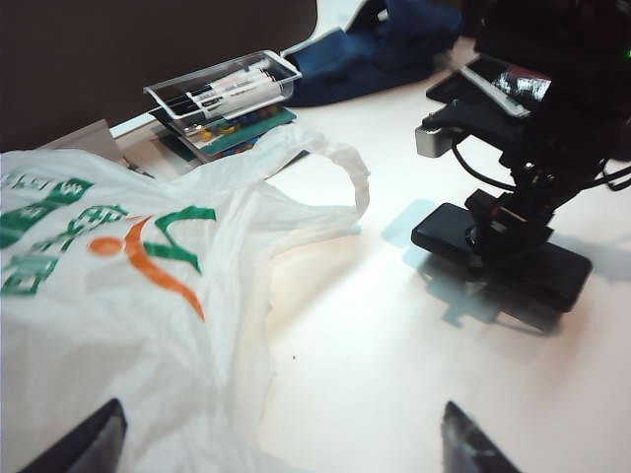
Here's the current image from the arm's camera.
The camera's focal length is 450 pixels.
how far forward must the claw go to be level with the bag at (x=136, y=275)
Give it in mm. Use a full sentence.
The forward offset of the bag at (x=136, y=275) from the gripper's fingertips along the approach axis is 143mm.
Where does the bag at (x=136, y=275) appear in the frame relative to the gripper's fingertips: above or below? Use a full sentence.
The bag at (x=136, y=275) appears above the gripper's fingertips in the frame.
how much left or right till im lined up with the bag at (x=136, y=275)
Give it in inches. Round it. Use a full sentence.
Lining my fingers up with the bag at (x=136, y=275) takes a sideways move of 4in left.
